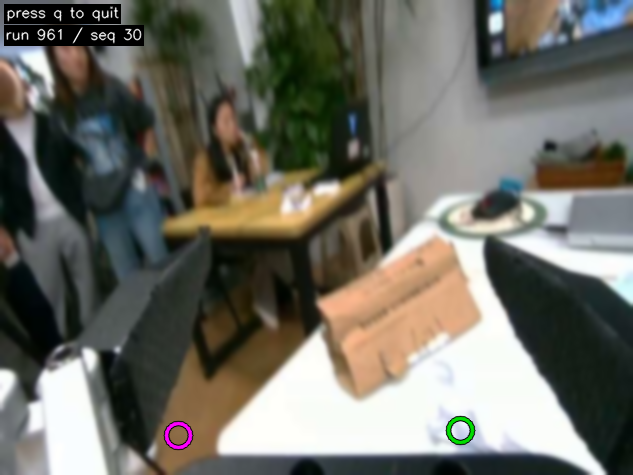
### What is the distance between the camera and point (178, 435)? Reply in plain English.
About 1.61 m from the camera.

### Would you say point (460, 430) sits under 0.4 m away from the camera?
yes

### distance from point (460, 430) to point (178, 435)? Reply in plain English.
Around 1.65 m, point to point.

